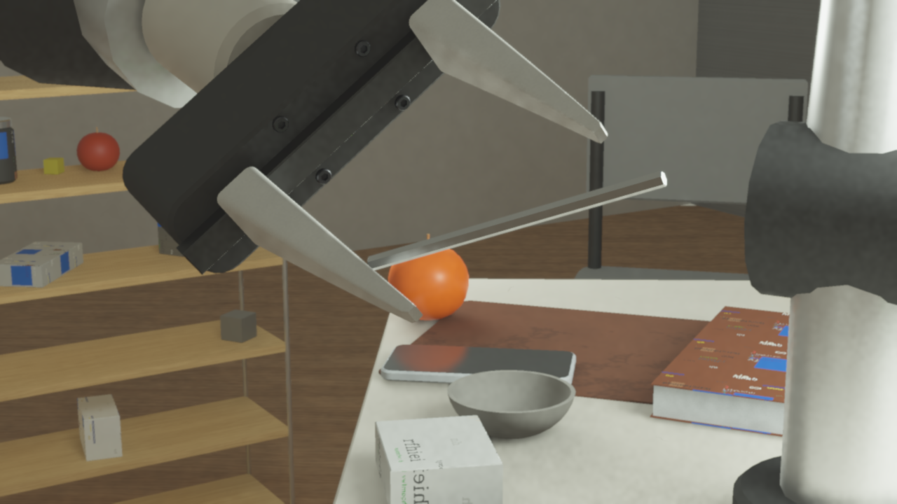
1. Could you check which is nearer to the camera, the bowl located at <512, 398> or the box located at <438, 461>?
The box.
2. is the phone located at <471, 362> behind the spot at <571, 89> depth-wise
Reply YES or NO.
NO.
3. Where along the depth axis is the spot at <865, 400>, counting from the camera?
Approx. 692 mm.
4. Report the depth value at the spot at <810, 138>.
Approx. 692 mm.
